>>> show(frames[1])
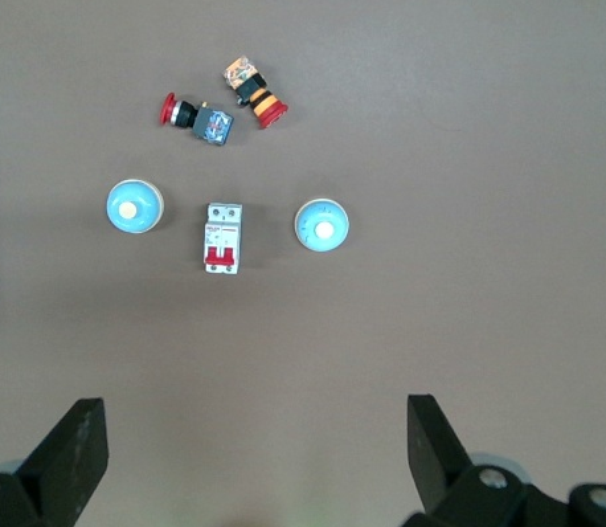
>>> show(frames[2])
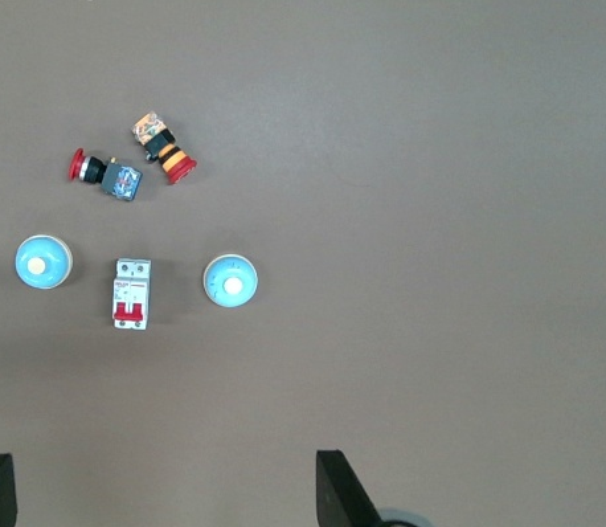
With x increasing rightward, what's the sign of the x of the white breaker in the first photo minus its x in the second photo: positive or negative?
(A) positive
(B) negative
(A)
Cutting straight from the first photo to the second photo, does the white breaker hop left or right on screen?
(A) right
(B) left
(B)
